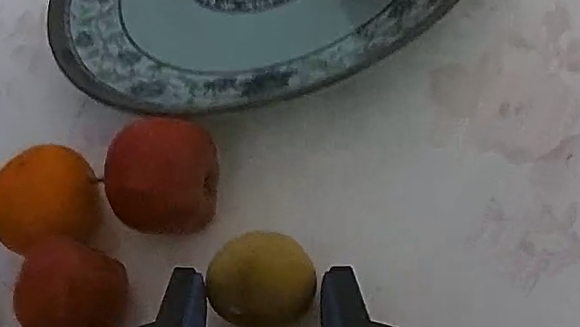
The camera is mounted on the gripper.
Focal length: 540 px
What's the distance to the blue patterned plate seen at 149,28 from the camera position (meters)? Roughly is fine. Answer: 0.20 m, roughly.
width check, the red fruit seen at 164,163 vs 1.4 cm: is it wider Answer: yes
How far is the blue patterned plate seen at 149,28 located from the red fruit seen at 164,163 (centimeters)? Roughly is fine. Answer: That's roughly 8 cm.
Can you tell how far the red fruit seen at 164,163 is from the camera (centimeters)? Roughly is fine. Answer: 13 cm or so.
